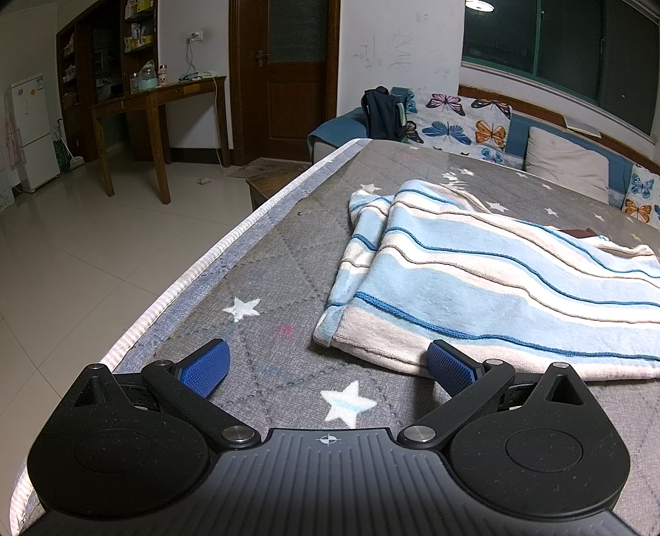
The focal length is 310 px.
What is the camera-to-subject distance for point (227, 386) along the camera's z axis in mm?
142

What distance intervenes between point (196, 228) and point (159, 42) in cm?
194.2

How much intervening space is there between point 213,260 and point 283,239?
0.059 m

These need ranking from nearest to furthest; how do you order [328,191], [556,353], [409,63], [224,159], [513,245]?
1. [556,353]
2. [513,245]
3. [328,191]
4. [409,63]
5. [224,159]

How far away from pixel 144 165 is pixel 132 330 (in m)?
3.155

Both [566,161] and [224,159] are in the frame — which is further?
[224,159]

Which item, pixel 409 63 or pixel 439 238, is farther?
pixel 409 63

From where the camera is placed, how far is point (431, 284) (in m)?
0.178

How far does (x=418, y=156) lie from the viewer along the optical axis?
47.6 cm

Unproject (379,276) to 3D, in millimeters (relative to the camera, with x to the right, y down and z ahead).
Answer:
(29, 2, 181)

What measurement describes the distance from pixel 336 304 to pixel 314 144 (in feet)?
3.989

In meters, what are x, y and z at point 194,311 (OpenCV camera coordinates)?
(-0.084, 0.023, 0.177)

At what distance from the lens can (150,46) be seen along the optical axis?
6.333 feet

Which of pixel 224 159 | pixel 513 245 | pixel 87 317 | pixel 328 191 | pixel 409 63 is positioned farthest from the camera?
pixel 224 159

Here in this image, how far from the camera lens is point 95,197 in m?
2.001

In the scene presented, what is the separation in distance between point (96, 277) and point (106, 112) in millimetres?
1234

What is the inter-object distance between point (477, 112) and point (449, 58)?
17.95 inches

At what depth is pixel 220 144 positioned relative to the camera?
2301 millimetres

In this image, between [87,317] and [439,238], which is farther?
[87,317]

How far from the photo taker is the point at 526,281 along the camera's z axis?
0.603 feet

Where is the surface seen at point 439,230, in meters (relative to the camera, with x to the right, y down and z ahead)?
(0.081, -0.032, 0.216)

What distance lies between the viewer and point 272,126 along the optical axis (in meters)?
2.343

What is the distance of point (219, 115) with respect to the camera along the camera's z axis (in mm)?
2122
